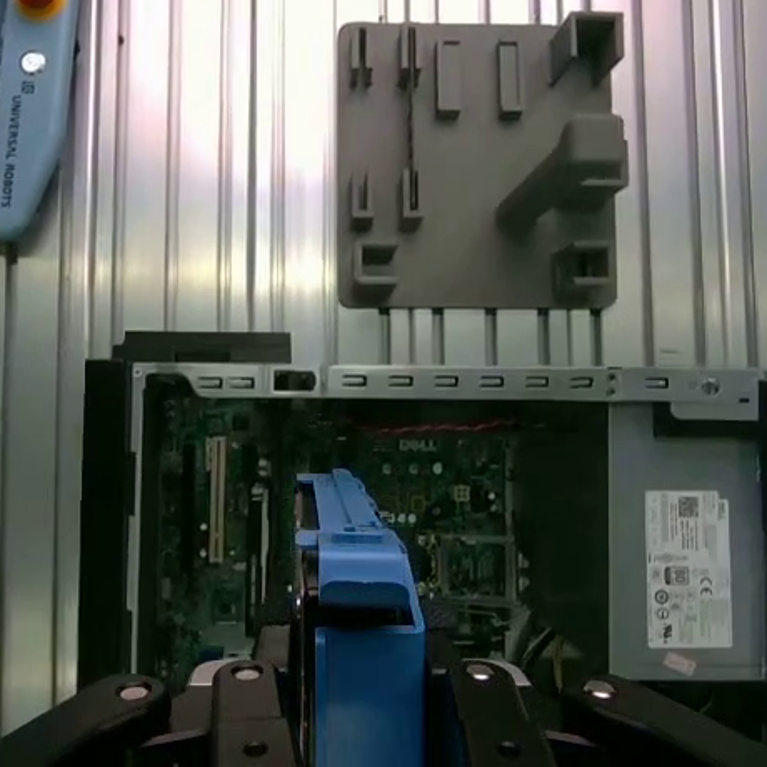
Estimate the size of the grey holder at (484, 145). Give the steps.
Real size ≈ 21.5 cm
Opposite edges: (481, 25), (481, 307)
Size in the image = 307 − 25 = 282 px
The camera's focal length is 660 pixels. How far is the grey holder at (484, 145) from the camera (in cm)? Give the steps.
Depth = focal length × real size / size in the image = 660 × 21.5 / 282 = 50.3 cm
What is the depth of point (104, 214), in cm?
49.6
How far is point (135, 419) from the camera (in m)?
0.32
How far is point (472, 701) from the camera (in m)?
0.11
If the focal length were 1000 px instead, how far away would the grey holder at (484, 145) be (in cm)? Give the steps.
Depth = focal length × real size / size in the image = 1000 × 21.5 / 282 = 76.2 cm
